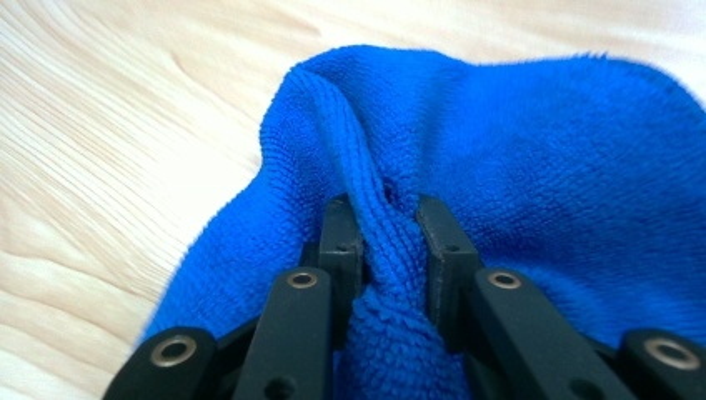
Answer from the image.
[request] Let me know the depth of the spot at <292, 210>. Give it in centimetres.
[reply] 10.6 centimetres.
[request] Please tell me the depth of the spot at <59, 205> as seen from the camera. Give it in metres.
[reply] 0.145 metres.
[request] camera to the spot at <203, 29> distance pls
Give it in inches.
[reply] 7.7 inches.
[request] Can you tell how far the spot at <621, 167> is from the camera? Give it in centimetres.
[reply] 9.6 centimetres.
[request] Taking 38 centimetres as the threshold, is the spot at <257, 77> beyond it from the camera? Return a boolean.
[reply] False
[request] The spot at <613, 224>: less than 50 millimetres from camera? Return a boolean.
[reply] False
